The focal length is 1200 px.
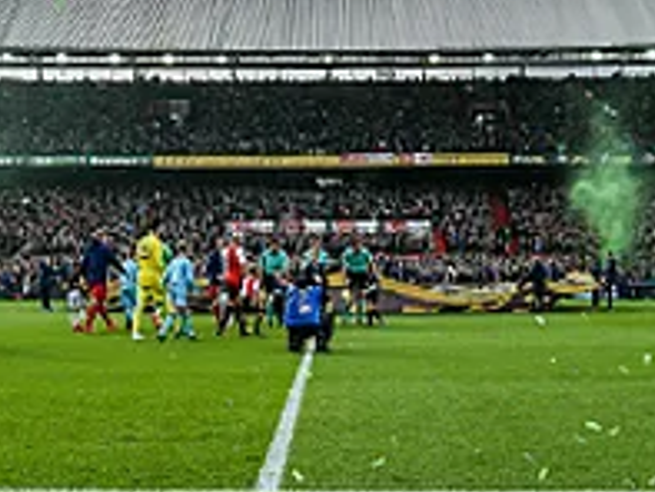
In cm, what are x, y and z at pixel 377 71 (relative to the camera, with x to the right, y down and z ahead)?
(224, -791, 5512)

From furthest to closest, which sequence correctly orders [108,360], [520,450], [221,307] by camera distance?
[221,307] → [108,360] → [520,450]

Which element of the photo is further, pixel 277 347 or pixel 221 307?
pixel 221 307

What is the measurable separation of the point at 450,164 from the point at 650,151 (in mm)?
8853

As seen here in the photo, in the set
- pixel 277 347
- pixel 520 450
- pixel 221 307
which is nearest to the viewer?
pixel 520 450

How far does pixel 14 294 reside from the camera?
42304 mm

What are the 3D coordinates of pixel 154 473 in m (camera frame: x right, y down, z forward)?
(-0.93, 1.23, 6.37)

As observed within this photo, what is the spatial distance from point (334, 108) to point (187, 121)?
22.1 ft

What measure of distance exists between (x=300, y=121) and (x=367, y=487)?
49.3m

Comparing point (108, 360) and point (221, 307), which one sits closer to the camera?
point (108, 360)

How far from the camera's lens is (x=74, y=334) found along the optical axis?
20.9m

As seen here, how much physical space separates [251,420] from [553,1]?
49.7 m

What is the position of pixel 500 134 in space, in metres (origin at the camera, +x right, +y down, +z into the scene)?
(7.73, -4.95, 54.23)

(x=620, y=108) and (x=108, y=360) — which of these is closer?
(x=108, y=360)

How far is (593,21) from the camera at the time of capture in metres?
54.5

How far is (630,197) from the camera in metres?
53.3

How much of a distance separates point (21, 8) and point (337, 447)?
166ft

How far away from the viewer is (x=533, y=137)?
177 ft

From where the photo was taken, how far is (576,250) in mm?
50393

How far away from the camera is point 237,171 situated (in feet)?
177

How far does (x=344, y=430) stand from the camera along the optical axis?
818 centimetres

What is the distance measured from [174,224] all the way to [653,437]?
44.8 metres

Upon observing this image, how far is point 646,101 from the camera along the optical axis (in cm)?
5518
